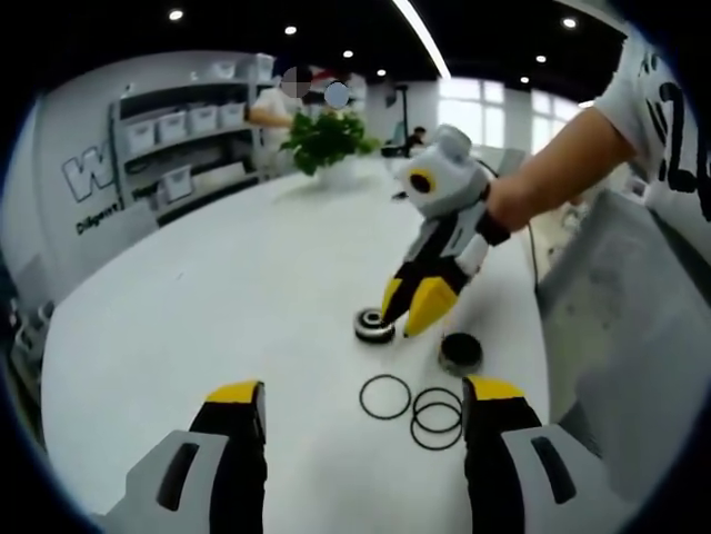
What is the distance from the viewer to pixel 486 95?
124.17 inches

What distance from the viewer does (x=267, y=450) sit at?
0.138m

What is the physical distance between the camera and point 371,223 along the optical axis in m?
0.514

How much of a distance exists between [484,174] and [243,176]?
2602 mm

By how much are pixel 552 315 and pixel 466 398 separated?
276 millimetres

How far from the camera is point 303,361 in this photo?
0.713 ft

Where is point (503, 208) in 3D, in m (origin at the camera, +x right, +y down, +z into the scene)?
(0.148, -0.068, 0.208)

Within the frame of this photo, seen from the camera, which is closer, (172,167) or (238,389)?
(238,389)

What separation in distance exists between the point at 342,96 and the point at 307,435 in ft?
14.125

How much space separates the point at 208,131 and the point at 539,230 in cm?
378.8

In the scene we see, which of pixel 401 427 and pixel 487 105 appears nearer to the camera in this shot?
pixel 401 427

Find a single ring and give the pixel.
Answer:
[386, 396]

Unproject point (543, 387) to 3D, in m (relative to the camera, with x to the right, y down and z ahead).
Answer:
(0.177, 0.110, 0.160)

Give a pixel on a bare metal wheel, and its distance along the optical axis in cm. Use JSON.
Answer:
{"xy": [459, 352], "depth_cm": 19.3}

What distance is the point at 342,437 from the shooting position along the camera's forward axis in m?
0.151

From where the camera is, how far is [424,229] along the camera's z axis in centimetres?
24.9

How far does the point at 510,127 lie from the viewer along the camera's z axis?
3.263m

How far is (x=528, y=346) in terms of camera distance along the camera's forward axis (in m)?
0.205

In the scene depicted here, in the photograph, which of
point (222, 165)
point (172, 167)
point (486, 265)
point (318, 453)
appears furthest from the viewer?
point (222, 165)
